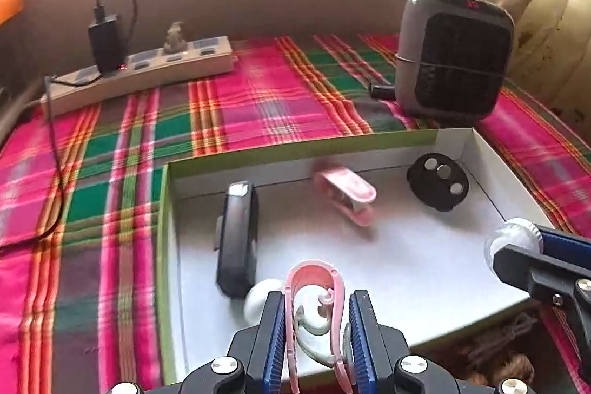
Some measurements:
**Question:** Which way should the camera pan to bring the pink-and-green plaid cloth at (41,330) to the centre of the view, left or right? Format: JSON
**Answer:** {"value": "left"}

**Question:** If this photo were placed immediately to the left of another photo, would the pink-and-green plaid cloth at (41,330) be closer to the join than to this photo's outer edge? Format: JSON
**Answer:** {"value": "no"}

